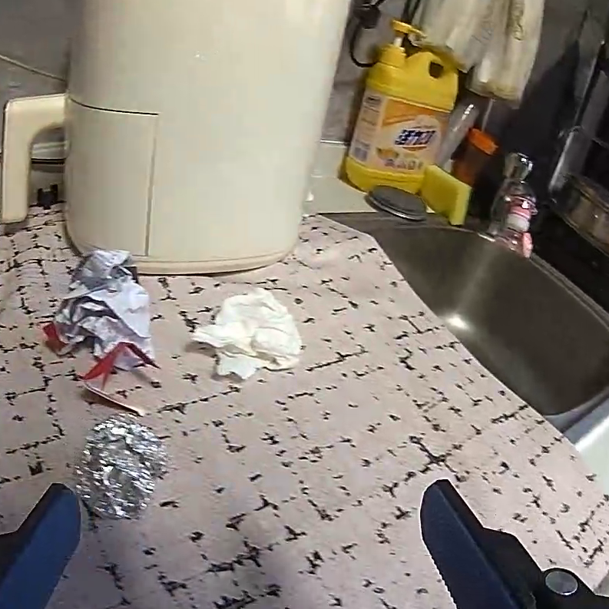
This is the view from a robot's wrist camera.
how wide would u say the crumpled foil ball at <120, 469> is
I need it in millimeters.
Around 37 mm, I'd say.
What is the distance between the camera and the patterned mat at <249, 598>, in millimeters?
About 197 mm from the camera.
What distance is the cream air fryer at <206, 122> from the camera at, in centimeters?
Maybe 28.6 cm.
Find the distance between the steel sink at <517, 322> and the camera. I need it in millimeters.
Looks like 596 mm.
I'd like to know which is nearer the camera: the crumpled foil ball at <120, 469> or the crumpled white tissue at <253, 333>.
The crumpled foil ball.
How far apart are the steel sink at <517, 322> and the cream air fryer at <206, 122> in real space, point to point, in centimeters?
My estimate is 52.6 cm.
